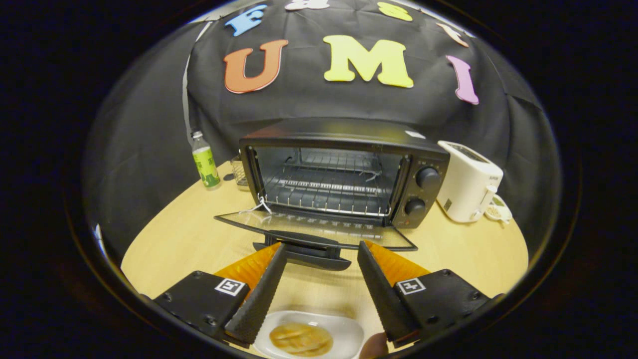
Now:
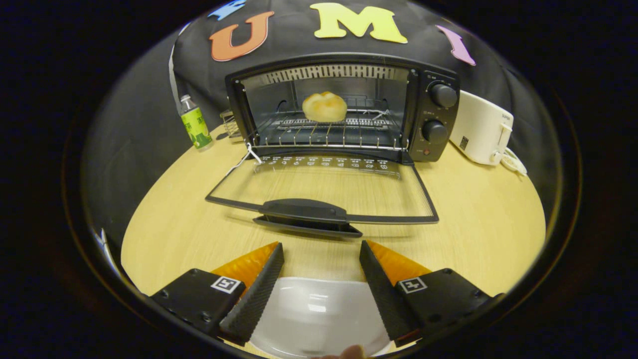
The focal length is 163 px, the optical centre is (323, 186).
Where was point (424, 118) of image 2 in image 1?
[408, 199]
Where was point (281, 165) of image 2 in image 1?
[286, 219]
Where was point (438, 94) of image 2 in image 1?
[423, 181]
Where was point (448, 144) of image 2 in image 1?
[434, 205]
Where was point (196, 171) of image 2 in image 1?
[205, 211]
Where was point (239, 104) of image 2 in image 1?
[251, 169]
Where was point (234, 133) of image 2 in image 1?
[241, 179]
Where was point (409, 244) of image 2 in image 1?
hidden
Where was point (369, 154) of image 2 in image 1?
[358, 224]
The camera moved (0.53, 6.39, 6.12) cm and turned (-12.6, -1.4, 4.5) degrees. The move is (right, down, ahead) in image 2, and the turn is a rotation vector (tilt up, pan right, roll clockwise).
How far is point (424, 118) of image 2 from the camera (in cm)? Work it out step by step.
Same point in image 1: (408, 199)
Lens distortion: too large to triangulate
Depth by eye ≈ 16.6 cm
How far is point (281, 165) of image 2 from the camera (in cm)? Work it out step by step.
Same point in image 1: (286, 219)
Lens distortion: too large to triangulate
Depth by eye ≈ 27.2 cm
